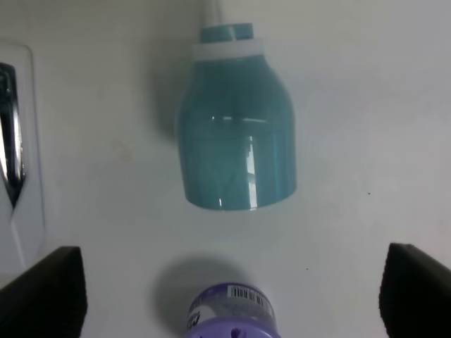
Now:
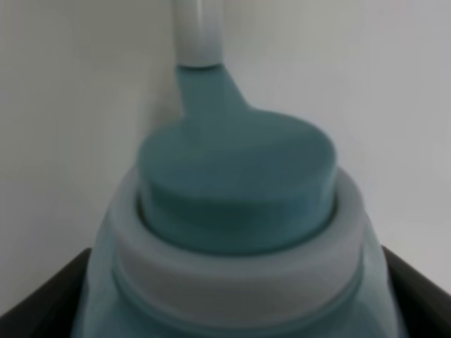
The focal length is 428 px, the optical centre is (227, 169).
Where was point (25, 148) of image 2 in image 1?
out of view
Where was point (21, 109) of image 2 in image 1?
out of view
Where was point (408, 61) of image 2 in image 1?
out of view
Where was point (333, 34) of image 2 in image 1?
out of view
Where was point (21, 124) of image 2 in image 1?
out of view
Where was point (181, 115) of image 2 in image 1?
out of view
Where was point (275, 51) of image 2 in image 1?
out of view
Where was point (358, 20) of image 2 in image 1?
out of view
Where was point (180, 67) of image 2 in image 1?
out of view
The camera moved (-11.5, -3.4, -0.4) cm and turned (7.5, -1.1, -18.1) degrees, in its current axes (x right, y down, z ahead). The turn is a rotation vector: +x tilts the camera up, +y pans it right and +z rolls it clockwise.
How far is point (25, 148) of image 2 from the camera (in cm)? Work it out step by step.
In image 1: out of view, so can't triangulate
Depth ≈ 29.4 cm
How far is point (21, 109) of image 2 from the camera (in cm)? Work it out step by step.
In image 1: out of view, so can't triangulate
Depth ≈ 29.1 cm
